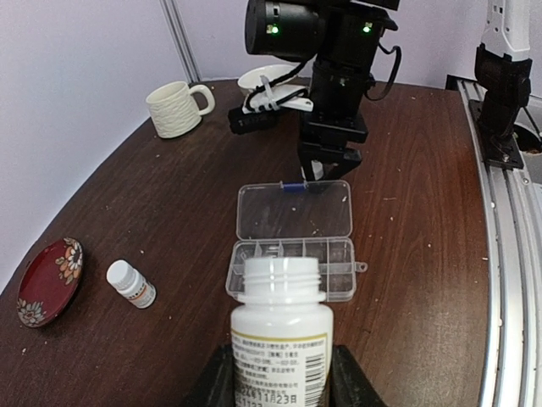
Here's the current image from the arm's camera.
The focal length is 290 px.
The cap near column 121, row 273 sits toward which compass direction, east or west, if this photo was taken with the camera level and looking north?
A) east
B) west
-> B)
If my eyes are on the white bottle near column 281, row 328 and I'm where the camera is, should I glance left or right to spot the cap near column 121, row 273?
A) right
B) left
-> B)
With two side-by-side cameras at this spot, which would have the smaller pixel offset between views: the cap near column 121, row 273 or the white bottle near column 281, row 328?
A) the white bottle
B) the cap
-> B)
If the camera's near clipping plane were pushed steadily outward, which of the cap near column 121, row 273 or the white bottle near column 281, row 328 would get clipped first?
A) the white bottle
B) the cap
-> A)
